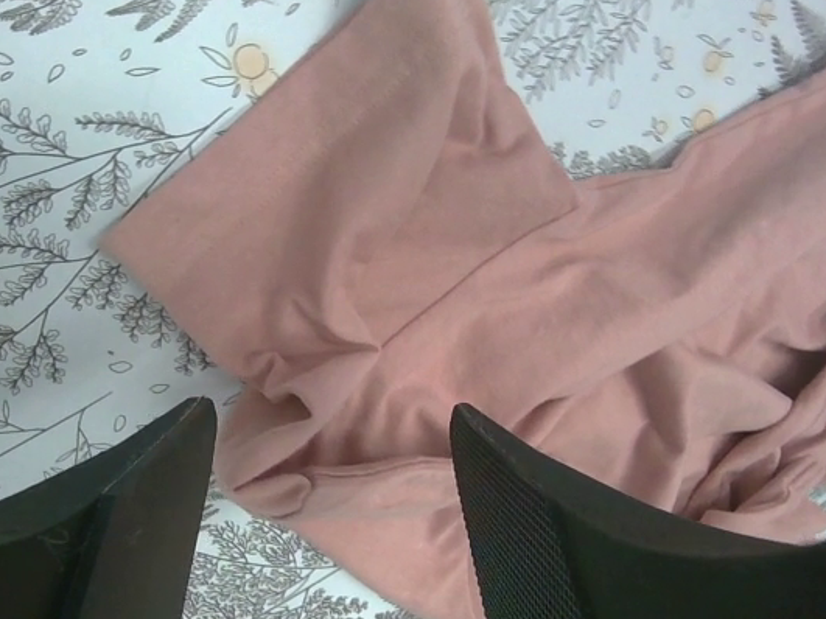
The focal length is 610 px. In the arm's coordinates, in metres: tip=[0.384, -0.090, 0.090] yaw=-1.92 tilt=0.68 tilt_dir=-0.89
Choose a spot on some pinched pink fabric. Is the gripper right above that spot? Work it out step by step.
Pinched pink fabric: at (381, 252)
Going straight down, the gripper lands at: (252, 336)
Gap right in the image ≈ 0.051 m
Gap up in the image ≈ 0.025 m
Image right, in the arm's axes = (cos(yaw), sin(yaw)) = (cos(-1.92), sin(-1.92)) = (-0.342, -0.940)
Image up, in the arm's axes = (-sin(yaw), cos(yaw)) = (0.940, -0.342)
Move = gap right · image right + gap up · image up = 0.051 · (-0.342, -0.940) + 0.025 · (0.940, -0.342) = (0.006, -0.056) m
New position = tip + move = (0.384, -0.090) + (0.006, -0.056) = (0.390, -0.146) m
Distance to move = √(0.006² + (-0.056)²) = 0.056 m
Lined up (within 0.02 m)? 0.056 ≥ 0.02, so no
